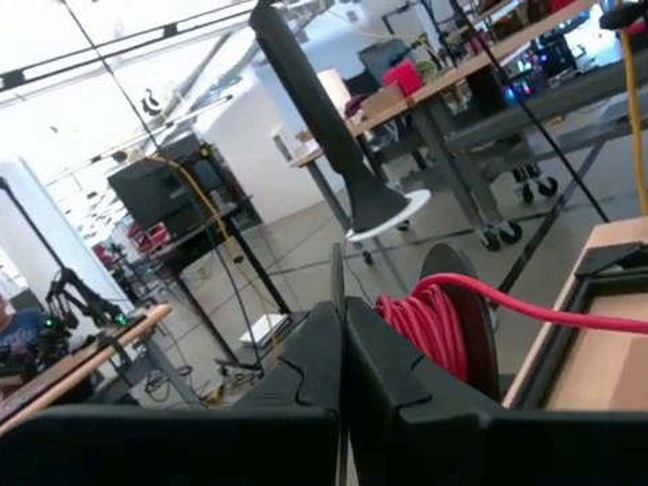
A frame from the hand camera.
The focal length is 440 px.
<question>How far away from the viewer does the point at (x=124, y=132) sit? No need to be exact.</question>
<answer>4.9m</answer>
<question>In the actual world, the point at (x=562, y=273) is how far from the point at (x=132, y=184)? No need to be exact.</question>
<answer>2.2m</answer>
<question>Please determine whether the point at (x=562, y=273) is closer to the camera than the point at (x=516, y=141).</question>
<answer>yes</answer>
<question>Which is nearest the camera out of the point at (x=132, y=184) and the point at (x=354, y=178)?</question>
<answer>the point at (x=354, y=178)</answer>
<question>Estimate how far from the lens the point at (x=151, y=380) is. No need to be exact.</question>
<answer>2.2m</answer>
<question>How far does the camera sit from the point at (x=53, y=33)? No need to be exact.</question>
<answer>3.6m</answer>
